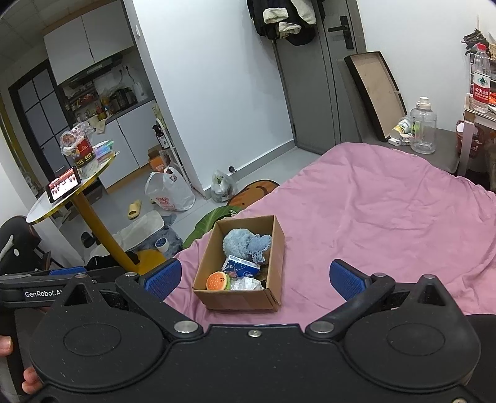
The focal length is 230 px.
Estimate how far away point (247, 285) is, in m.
0.426
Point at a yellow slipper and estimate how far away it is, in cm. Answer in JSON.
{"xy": [135, 207], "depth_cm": 174.3}
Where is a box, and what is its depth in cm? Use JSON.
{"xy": [257, 300], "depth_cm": 39.5}
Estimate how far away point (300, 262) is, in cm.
51.0
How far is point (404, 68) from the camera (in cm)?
84.5
